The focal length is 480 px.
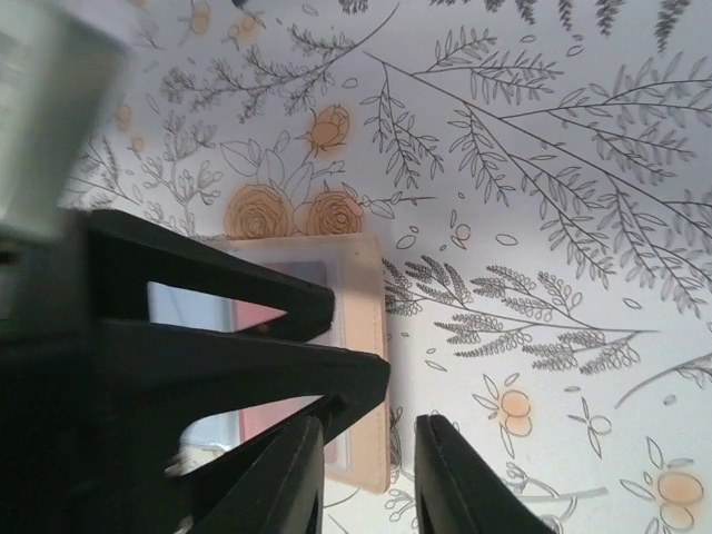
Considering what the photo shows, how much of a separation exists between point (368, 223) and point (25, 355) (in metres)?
0.136

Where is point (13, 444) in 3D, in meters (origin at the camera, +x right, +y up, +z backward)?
(-0.061, -0.032, -0.086)

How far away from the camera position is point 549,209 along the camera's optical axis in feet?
0.554

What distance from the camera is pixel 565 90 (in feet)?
0.540

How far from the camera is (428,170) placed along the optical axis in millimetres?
187

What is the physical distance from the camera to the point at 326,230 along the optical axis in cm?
21.0

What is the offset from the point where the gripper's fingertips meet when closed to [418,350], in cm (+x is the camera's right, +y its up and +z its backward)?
(2.2, 0.1, -9.8)

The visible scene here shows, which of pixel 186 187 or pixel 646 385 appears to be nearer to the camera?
pixel 646 385

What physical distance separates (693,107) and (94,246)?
0.184 m

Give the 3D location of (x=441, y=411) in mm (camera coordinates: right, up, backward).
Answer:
(34, -58, -190)

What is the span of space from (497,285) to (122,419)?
0.437 feet

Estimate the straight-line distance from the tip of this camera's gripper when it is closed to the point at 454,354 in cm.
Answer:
9.8

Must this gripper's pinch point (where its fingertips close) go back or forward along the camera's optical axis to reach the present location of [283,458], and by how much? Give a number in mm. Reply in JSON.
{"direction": "back", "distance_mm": 22}

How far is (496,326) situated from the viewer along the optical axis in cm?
17.9

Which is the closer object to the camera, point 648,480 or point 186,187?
point 648,480

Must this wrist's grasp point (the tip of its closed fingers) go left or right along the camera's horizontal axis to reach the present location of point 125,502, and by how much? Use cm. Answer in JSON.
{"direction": "left", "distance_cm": 4.9}

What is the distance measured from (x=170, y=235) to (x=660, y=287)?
15.7cm

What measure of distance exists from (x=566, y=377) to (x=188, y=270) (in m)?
0.133

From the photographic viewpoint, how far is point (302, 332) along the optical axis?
168mm

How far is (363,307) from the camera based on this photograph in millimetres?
201

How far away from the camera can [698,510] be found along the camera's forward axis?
0.501 ft

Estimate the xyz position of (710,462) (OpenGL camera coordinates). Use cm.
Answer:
(11.5, -6.3, -15.1)

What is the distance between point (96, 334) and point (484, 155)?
5.57 inches

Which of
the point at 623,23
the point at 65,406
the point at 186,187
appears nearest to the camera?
the point at 65,406

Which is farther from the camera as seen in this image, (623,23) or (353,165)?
(353,165)

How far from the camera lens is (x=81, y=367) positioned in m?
0.088

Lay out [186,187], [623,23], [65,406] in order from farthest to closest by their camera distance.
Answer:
[186,187]
[623,23]
[65,406]
